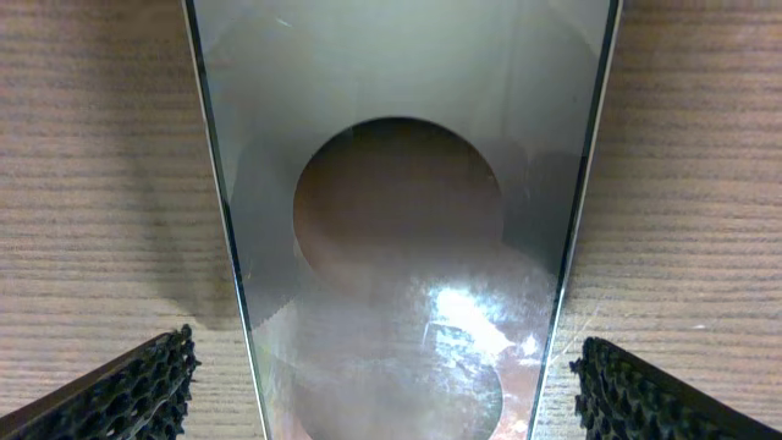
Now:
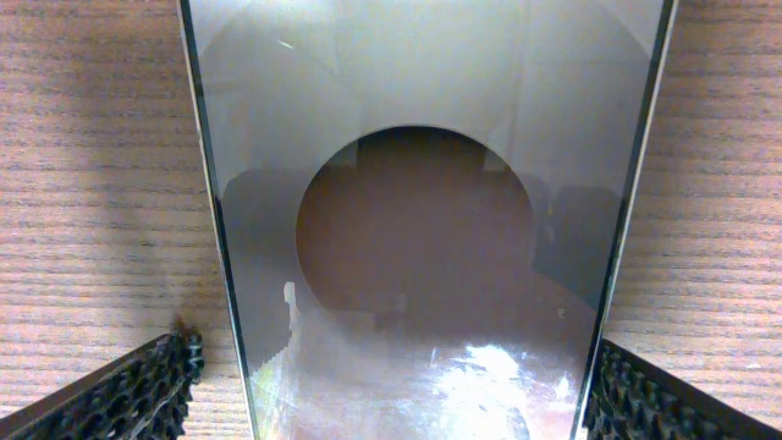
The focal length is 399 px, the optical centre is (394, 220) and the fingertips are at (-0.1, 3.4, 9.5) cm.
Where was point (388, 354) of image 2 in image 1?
[376, 320]
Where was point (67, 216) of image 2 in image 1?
[85, 199]
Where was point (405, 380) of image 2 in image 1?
[391, 342]
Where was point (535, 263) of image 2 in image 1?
[503, 237]
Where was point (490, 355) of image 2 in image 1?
[465, 317]
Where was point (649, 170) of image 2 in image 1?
[603, 155]
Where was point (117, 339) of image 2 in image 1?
[133, 309]
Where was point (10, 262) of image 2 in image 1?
[33, 241]
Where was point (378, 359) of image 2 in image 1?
[367, 325]
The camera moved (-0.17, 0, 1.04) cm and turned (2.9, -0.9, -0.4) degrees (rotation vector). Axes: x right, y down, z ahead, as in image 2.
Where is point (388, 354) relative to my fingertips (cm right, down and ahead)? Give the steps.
In image 1: (376, 320)
Lens distortion: small, but the parallax is too slight for a reliable depth
Depth by eye ≈ 8.6 cm
Right of the camera = (x − centre x) × depth / focal length = (388 − 394) × 8.6 / 399 = -0.1 cm
Down from the camera = (y − centre y) × depth / focal length = (354 − 220) × 8.6 / 399 = 2.9 cm
Offset = (right, down, depth) − fingertips = (-0.1, 2.9, 8.6) − (-0.1, 3.4, 9.5) = (0.0, -0.5, -0.9) cm
Between the fingers? yes
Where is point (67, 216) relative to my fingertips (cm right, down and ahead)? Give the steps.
In image 1: (85, 199)
Lens distortion: small
Without the rotation = (85, 199) rotated by (-2.9, 0.9, 0.4) degrees = (95, 217)
Disparity in x = 95 − 67 = 28 px
Pixels from centre = 95 − 394 = -299 px
Depth = (focal length × move right − pixels from centre × move ahead) / disparity = (399 × (-0.17) − (-299) × 1.04) / 28 = (-67.83 − (-310.96)) / 28 = 243.13 / 28 = 8.7 cm
Right of the camera = (x − centre x) × depth / focal length = (67 − 394) × 8.7 / 399 = -7.1 cm
Down from the camera = (y − centre y) × depth / focal length = (216 − 220) × 8.7 / 399 = -0.1 cm
Offset = (right, down, depth) − fingertips = (-7.1, -0.1, 8.7) − (-0.1, 3.4, 9.5) = (-7.0, -3.5, -0.8) cm
Between the fingers? no
